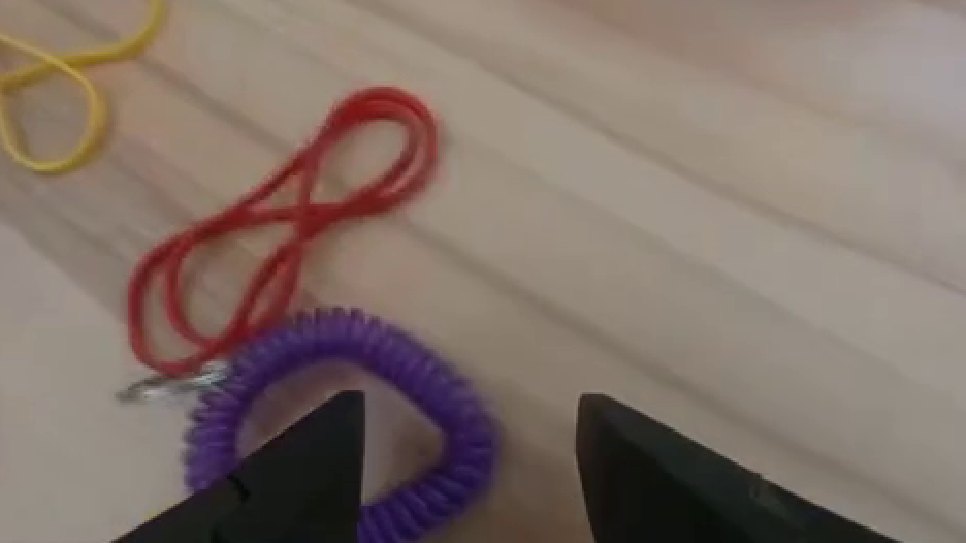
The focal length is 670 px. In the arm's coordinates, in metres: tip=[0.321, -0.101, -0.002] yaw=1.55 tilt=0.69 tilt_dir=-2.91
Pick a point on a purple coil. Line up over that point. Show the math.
Purple coil: at (469, 442)
Going straight down, the gripper lands at: (493, 429)
Gap right in the picture ≈ -0.005 m
Gap up in the picture ≈ -0.002 m
Picture right, in the arm's axes = (cos(yaw), sin(yaw)) = (cos(1.55), sin(1.55)) = (0.021, 1.000)
Picture up, in the arm's axes = (-sin(yaw), cos(yaw)) = (-1.000, 0.021)
Move = gap right × picture right + gap up × picture up = -0.005 × (0.021, 1.000) + (-0.002) × (-1.000, 0.021) = (0.002, -0.005) m
New position = tip + move = (0.321, -0.101) + (0.002, -0.005) = (0.323, -0.106) m
Distance to move = √(0.002² + (-0.005)²) = 0.005 m
Lined up before the move (within 0.02 m)? 0.005 < 0.02, so yes
